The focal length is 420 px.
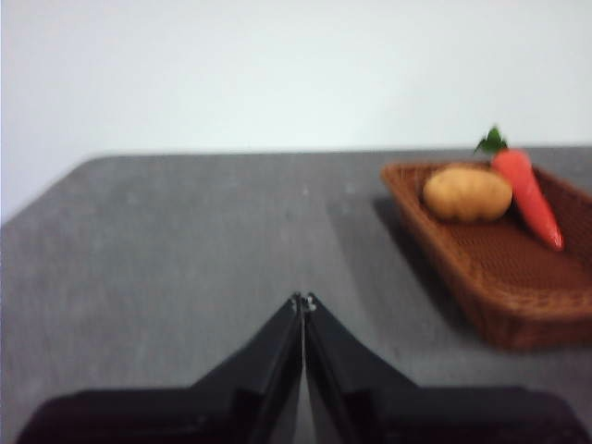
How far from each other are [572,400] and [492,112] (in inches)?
24.53

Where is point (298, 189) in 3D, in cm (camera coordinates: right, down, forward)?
(-0.7, -4.8, 59.7)

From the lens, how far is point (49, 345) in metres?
0.314

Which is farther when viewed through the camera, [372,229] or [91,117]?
[91,117]

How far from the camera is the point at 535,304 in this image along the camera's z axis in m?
0.261

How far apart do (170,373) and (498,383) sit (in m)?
0.223

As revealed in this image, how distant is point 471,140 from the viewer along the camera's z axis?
79.8 centimetres

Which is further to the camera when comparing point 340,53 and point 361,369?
point 340,53

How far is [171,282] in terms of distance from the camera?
38.8cm

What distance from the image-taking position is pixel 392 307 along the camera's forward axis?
35.8 centimetres

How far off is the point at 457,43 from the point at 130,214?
590mm

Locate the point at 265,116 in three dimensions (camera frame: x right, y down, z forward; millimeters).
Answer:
(-65, -187, 735)

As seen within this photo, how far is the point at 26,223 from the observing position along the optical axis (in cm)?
49.5

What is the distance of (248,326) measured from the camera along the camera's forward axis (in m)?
0.335

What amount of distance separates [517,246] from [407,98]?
15.88 inches

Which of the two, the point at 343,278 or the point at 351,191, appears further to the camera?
the point at 351,191

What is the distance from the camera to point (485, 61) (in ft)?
2.406

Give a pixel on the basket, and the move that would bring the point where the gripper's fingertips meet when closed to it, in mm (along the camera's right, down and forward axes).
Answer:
(518, 278), offset (193, 24, 246)
